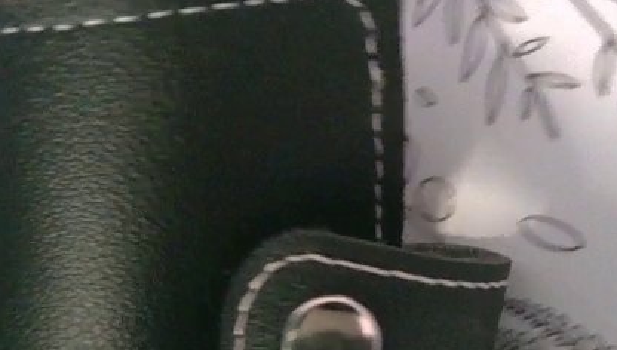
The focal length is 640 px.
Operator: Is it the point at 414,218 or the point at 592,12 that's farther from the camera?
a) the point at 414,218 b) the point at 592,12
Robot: a
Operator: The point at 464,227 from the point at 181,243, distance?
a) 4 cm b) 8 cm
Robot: a
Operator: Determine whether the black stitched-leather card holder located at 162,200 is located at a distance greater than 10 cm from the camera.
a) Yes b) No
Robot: b
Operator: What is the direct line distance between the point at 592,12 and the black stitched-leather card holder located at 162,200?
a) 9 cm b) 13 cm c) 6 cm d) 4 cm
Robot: c
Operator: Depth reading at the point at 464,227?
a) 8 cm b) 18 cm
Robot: a
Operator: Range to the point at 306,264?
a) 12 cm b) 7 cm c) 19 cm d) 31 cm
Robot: b
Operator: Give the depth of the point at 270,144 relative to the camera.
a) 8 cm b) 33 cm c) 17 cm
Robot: a
